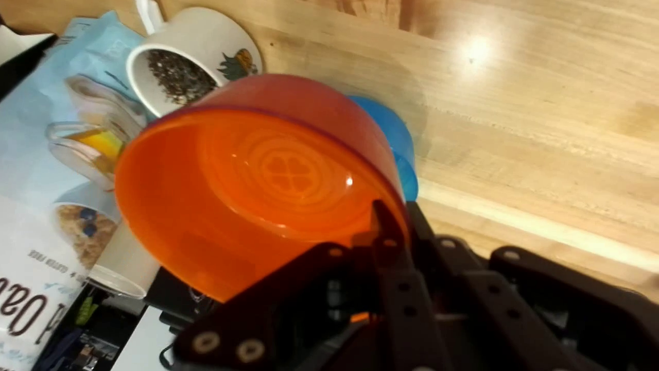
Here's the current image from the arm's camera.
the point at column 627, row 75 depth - 8.5 inches
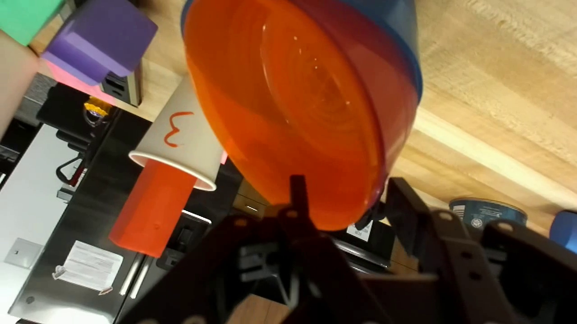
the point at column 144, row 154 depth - 10.1 inches
